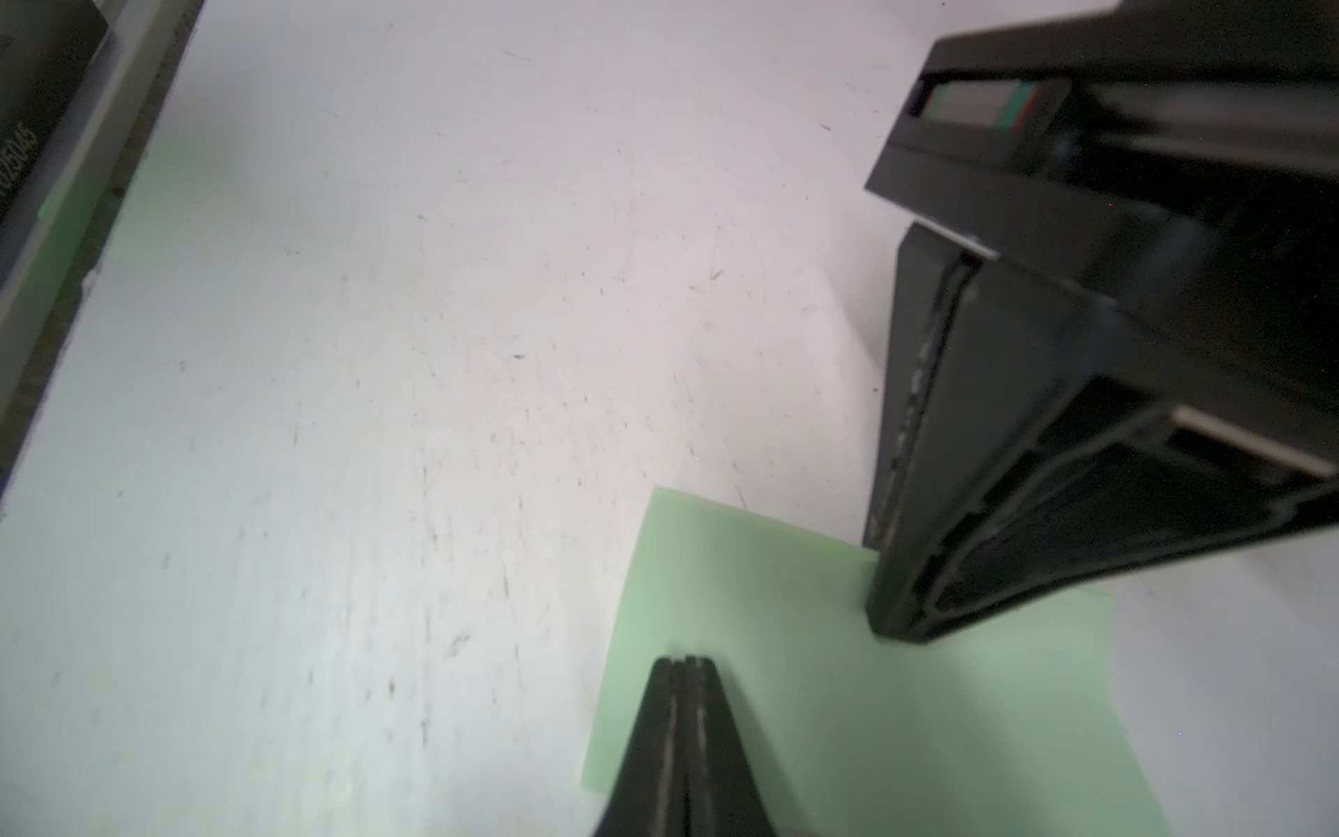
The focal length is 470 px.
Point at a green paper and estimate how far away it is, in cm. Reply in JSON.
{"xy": [964, 734], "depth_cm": 10.1}
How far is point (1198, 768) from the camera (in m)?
0.105
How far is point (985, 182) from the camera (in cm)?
7.6
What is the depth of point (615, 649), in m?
0.100
